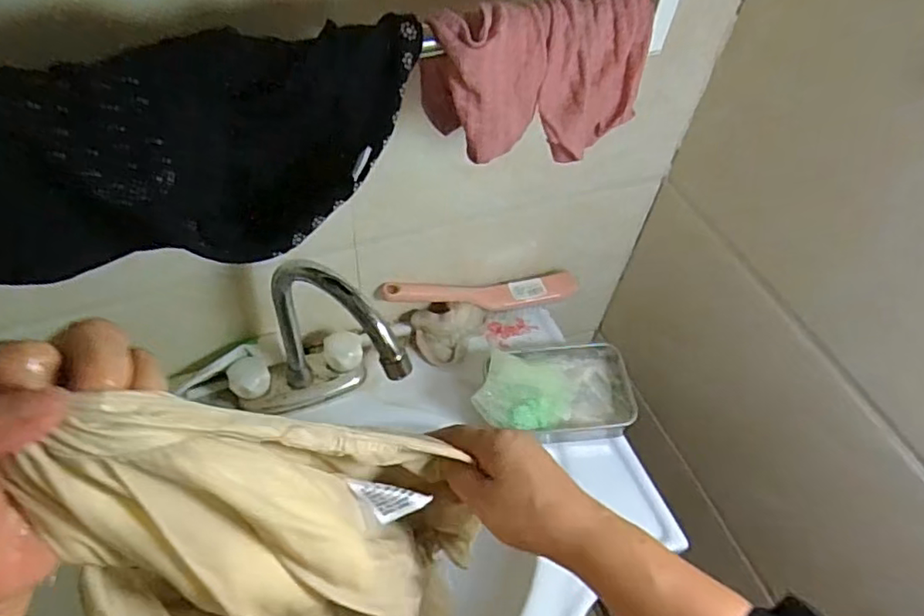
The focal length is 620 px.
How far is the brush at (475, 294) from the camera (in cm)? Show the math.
Opposite edges: (375, 298), (576, 285)
Physical size parallel to the image plane ≈ 22.9 cm
Size in pixels = sqrt((576 - 375)^2 + (298 - 285)^2) = 201 px
Depth = focal length * physical size / size in pixels = 620 * 22.9 / 201 = 70.6 cm
